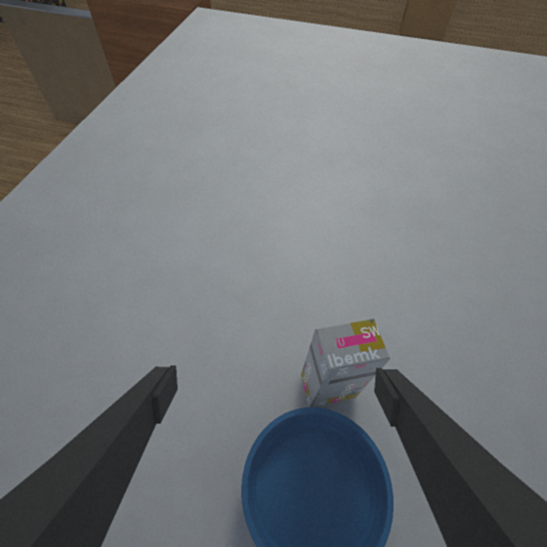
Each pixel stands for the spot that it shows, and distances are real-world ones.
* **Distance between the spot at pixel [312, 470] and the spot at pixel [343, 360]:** 9 centimeters
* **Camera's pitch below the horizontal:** 56°
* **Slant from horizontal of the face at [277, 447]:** 1°
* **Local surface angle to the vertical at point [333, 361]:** 90°
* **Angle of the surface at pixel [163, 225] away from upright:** 90°
